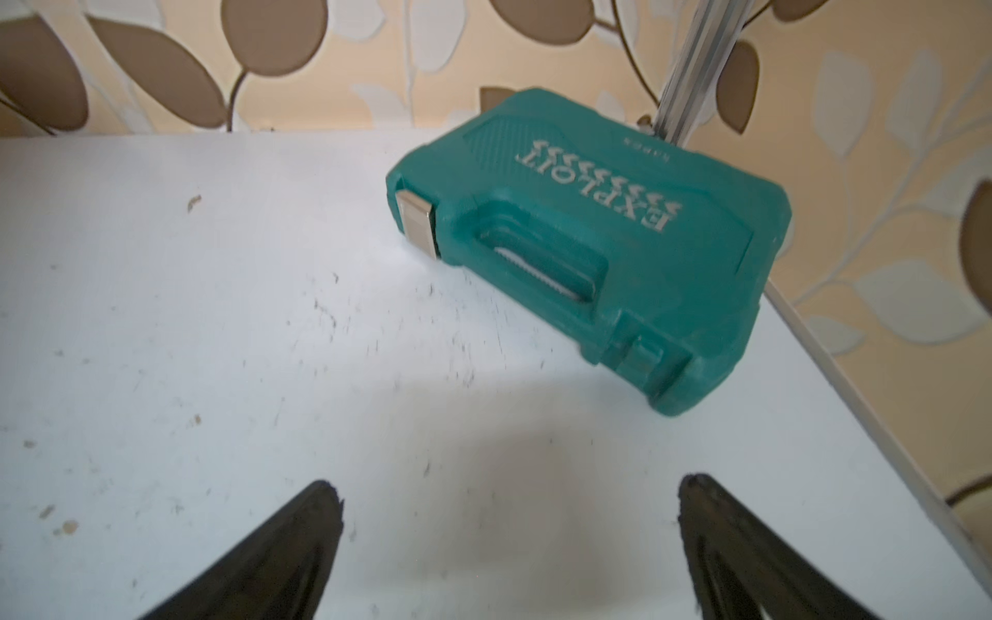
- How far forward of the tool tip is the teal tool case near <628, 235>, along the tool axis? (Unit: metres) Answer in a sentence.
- The forward distance from the fingertips along the approach axis to the teal tool case is 0.148 meters.
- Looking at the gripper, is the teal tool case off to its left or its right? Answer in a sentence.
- In this image, the teal tool case sits on the gripper's right.
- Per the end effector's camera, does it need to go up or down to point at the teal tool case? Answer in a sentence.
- Judging by the wrist camera, the tool tip reaches alignment with the teal tool case by moving up.
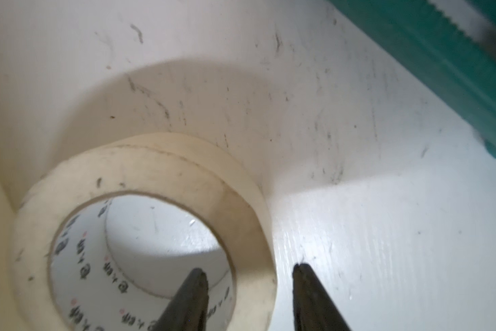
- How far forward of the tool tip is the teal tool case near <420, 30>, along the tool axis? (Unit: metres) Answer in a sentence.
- The forward distance from the fingertips along the approach axis to the teal tool case is 0.024 meters.
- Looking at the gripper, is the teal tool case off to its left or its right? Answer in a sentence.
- In this image, the teal tool case sits on the gripper's right.
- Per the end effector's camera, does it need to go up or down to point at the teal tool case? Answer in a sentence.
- Judging by the wrist camera, the tool tip reaches alignment with the teal tool case by moving up.
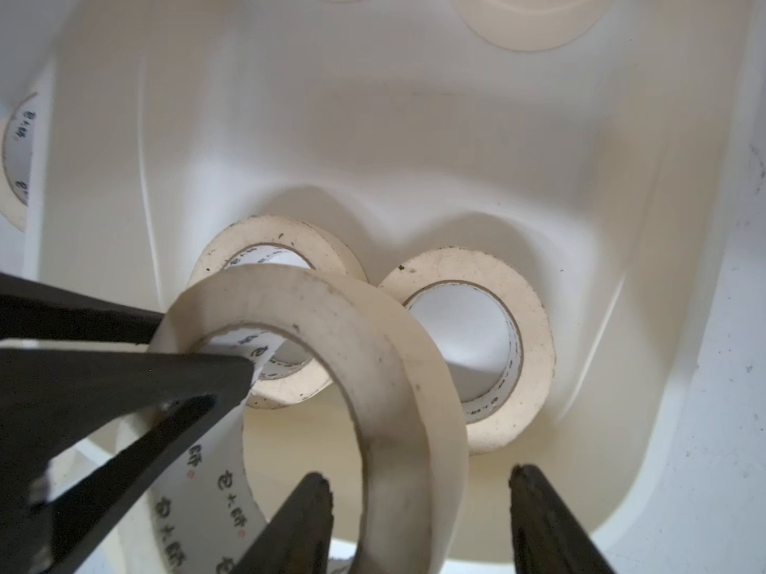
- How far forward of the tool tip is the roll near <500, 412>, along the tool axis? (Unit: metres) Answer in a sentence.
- The forward distance from the fingertips along the approach axis to the roll near <500, 412> is 0.098 meters.
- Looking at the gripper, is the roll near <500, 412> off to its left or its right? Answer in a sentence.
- In this image, the roll near <500, 412> sits on the gripper's right.
